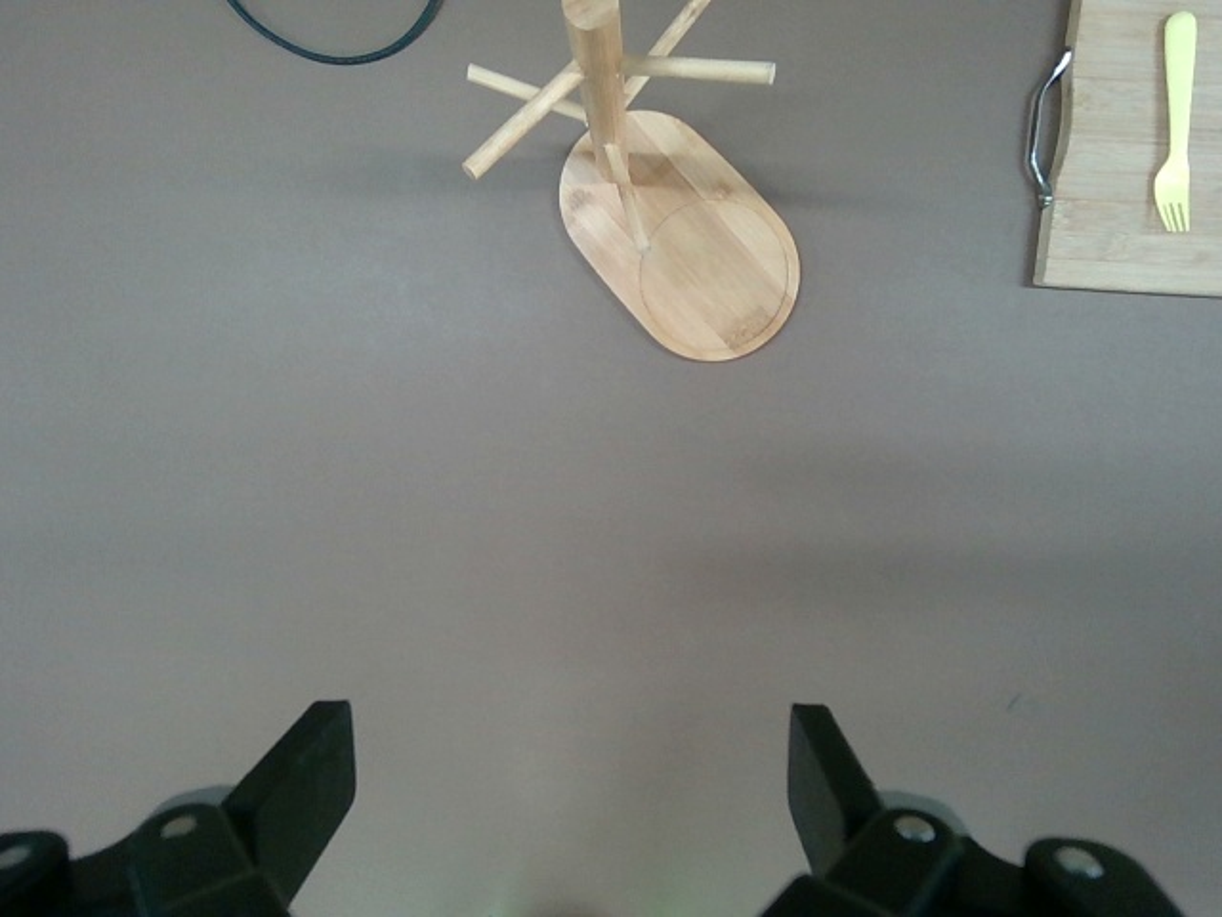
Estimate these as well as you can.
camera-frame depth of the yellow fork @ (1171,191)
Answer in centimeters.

56.5

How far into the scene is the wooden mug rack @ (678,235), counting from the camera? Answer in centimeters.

59.0

